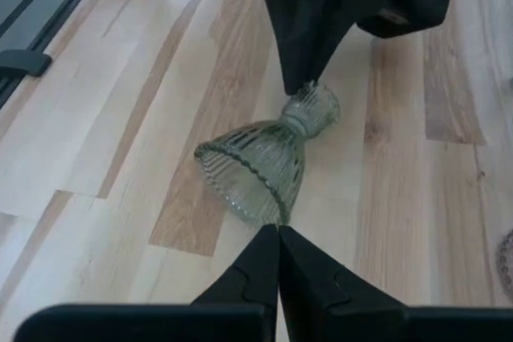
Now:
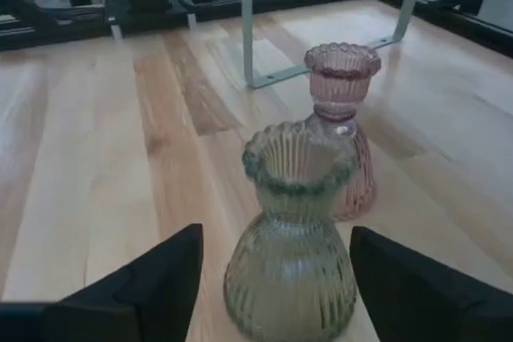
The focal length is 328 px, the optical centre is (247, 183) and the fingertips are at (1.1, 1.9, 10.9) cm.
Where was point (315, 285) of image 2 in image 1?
out of view
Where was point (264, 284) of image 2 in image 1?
out of view
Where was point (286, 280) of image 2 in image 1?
out of view
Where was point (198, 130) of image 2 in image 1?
[429, 129]
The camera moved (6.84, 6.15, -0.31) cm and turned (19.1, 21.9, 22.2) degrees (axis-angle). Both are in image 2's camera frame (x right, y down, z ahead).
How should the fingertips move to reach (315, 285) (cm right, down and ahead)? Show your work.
Same point in image 1: out of view, so can't triangulate
Estimated depth ≈ 13.6 cm
Right of the camera = (x - centre x) × depth / focal length = (315 - 247) × 13.6 / 328 = 2.8 cm
Down from the camera = (y - centre y) × depth / focal length = (285 - 183) × 13.6 / 328 = 4.2 cm
Offset = (right, down, depth) - fingertips = (2.8, 4.2, 13.6) - (1.1, 1.9, 10.9) = (1.7, 2.3, 2.7) cm
Between the fingers? no
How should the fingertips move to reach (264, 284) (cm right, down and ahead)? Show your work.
Same point in image 1: out of view, so can't triangulate
Estimated depth ≈ 13.9 cm
Right of the camera = (x - centre x) × depth / focal length = (264 - 247) × 13.9 / 328 = 0.7 cm
Down from the camera = (y - centre y) × depth / focal length = (284 - 183) × 13.9 / 328 = 4.3 cm
Offset = (right, down, depth) - fingertips = (0.7, 4.3, 13.9) - (1.1, 1.9, 10.9) = (-0.4, 2.4, 3.0) cm
Between the fingers? no
